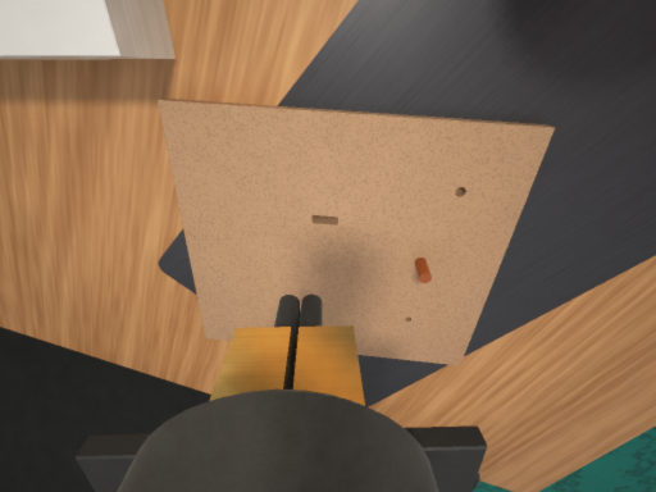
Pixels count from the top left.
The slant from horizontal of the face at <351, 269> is 0 degrees.
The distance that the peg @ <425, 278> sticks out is 2 cm.
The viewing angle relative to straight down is 30 degrees.
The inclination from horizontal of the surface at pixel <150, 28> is 90 degrees.
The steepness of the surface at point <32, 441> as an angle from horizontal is 90 degrees.
